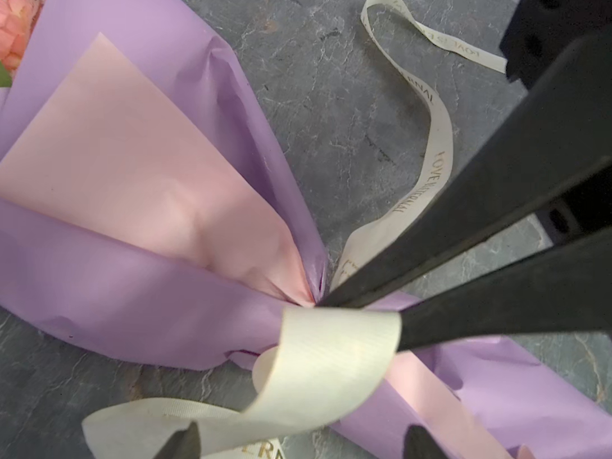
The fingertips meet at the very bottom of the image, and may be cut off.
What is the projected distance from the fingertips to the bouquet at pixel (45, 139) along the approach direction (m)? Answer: 0.096 m from the fingertips.
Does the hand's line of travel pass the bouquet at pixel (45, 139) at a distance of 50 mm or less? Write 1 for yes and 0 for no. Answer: 0
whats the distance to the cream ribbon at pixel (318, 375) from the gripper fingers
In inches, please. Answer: approx 1.3 in
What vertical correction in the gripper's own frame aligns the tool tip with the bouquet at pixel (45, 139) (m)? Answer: Move the gripper 0.051 m up.
